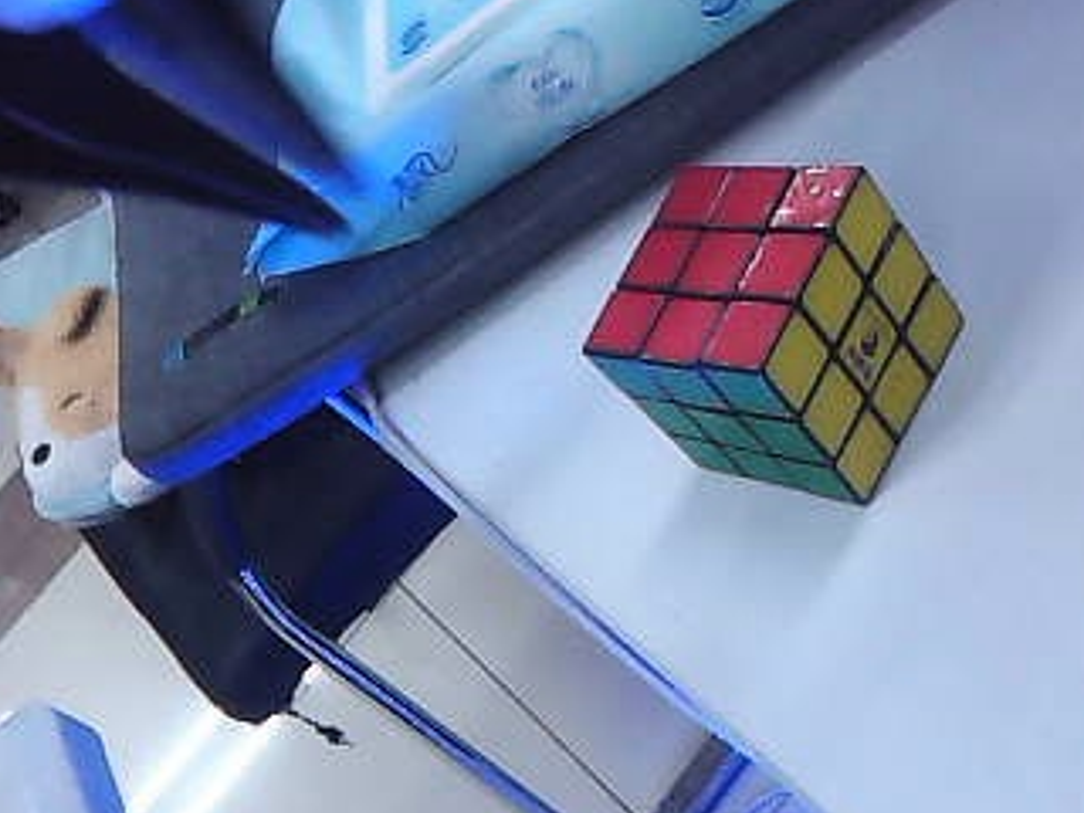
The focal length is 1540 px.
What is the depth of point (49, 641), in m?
2.062
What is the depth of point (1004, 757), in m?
0.325
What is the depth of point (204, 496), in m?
1.003
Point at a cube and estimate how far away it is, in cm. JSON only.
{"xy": [777, 323], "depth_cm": 34.0}
